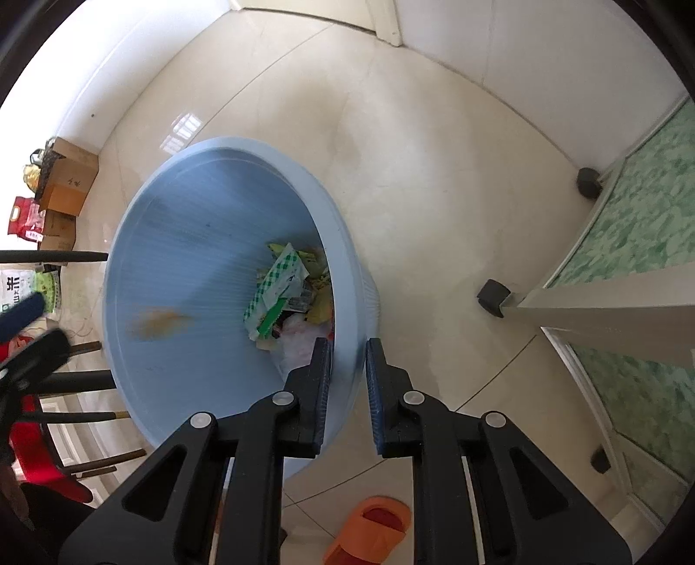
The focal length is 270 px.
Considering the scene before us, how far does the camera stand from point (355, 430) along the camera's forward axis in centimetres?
35.8

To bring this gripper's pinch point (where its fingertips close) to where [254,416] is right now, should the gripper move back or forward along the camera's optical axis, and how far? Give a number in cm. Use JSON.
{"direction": "back", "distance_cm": 5.6}

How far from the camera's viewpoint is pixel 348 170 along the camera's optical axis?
1.326 feet

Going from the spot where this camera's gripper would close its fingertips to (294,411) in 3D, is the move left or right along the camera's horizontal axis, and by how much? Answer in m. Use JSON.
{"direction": "left", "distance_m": 0.018}

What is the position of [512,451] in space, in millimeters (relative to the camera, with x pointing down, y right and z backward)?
(49, 48, -54)

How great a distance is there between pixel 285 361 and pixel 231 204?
198 mm

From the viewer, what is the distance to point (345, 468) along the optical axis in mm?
356

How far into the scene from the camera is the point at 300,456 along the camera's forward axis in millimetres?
68

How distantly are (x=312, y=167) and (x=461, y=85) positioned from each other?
1.051 feet

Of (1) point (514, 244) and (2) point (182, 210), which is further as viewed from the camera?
(1) point (514, 244)

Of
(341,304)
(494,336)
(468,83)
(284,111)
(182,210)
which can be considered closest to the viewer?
(341,304)

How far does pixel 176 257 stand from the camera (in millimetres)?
241

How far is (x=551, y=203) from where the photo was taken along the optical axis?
12.41 inches

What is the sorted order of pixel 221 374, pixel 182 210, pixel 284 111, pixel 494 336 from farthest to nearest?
pixel 284 111, pixel 494 336, pixel 221 374, pixel 182 210

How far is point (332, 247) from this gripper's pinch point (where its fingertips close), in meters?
0.054

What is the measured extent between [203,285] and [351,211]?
0.768 feet

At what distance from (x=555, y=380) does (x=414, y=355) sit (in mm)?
231

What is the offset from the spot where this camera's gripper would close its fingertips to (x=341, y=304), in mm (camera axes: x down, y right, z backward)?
(-25, -3, -3)

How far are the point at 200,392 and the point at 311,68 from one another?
622mm

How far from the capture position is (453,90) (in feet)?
1.209

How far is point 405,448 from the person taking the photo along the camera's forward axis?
68 millimetres

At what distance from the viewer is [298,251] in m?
0.316

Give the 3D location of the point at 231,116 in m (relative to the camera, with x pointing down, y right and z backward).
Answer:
(-0.370, -0.260, -0.490)

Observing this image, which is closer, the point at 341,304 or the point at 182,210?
the point at 341,304

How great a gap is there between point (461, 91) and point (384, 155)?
0.208m

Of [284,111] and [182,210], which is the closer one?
[182,210]

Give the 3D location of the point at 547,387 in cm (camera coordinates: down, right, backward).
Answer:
(15.9, 29.8, -29.2)
